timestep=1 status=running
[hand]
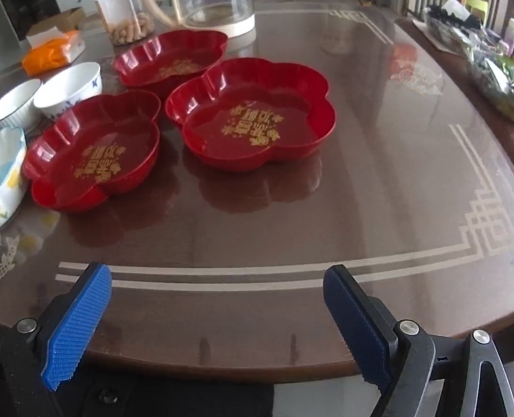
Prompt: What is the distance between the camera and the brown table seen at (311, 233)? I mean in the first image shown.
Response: About 23.9 cm

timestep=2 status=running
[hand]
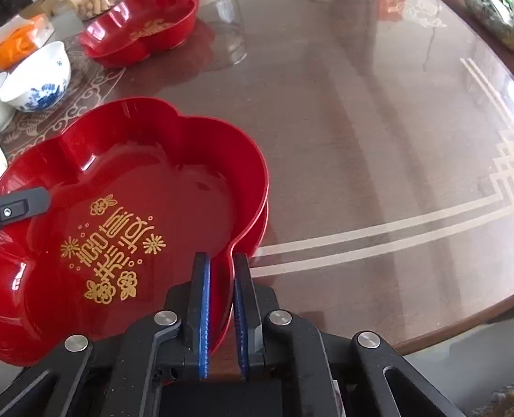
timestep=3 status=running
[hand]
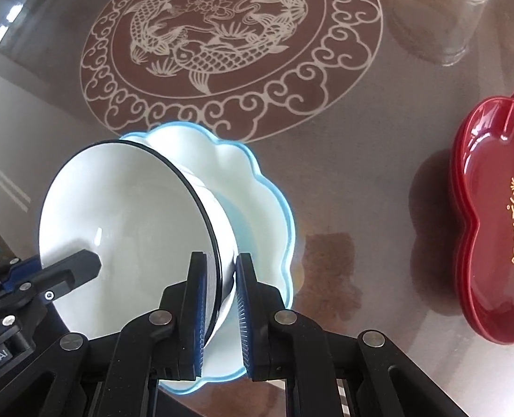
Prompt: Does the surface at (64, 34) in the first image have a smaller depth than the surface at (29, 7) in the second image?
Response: Yes

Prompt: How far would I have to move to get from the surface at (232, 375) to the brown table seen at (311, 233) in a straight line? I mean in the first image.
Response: About 12.9 cm

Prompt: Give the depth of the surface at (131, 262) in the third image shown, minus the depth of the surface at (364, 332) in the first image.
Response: 7.5 cm

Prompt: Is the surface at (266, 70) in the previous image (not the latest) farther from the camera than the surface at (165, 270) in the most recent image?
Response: Yes

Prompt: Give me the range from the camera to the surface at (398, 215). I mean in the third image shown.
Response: About 18.6 cm

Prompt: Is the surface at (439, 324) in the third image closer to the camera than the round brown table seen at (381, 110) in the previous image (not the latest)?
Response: Yes

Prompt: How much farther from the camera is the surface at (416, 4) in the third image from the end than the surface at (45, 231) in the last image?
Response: 144.0 cm

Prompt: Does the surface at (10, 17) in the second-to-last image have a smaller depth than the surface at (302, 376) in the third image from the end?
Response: No

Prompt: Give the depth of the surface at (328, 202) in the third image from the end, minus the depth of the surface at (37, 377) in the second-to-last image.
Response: 20.9 cm

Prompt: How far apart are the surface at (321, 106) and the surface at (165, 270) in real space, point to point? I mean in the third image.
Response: About 16.1 cm

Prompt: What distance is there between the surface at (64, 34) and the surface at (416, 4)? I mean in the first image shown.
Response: About 235.9 cm

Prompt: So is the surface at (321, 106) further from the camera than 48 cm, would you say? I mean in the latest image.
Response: No

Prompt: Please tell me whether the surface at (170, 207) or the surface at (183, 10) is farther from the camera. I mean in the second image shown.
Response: The surface at (183, 10)

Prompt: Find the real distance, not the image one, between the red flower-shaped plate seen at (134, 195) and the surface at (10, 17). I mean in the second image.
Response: About 368.7 cm

